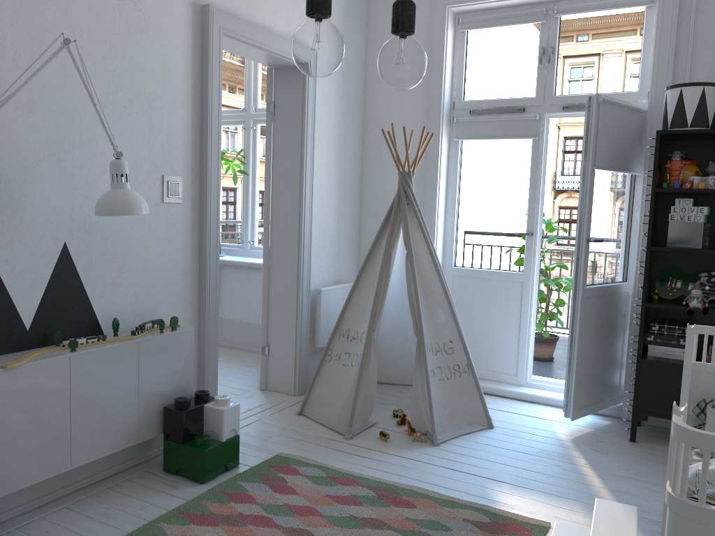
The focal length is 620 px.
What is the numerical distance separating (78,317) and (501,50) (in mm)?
3095

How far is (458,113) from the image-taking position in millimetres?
4274

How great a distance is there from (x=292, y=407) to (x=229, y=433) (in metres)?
0.96

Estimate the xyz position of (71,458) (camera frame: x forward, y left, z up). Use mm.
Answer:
(2384, 1101, -713)

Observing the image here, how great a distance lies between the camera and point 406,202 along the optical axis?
3.65 metres

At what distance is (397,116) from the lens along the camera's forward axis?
14.3ft

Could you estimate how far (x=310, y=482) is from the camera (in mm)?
2724

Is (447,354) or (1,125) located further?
(447,354)

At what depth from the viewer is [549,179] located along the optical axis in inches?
1005

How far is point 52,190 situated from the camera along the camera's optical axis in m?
2.41

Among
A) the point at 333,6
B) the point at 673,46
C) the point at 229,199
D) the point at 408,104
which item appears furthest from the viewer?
the point at 229,199

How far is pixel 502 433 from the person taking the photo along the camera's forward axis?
3.44m

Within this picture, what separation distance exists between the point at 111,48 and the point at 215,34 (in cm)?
61

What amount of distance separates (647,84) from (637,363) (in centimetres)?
167

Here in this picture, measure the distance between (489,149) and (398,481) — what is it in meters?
2.38

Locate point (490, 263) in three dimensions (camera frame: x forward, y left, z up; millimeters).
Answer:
(4247, -912, 66)

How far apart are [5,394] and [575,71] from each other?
3549 millimetres

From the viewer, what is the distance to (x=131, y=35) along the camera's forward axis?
2.67 metres

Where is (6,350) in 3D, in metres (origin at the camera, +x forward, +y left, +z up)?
(2.30, 1.31, -0.29)

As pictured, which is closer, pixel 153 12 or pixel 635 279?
pixel 153 12

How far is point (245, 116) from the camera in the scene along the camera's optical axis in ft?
17.7

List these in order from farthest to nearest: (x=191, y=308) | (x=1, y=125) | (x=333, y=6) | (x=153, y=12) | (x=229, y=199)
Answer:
(x=229, y=199), (x=333, y=6), (x=191, y=308), (x=153, y=12), (x=1, y=125)

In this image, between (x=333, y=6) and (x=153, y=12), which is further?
(x=333, y=6)
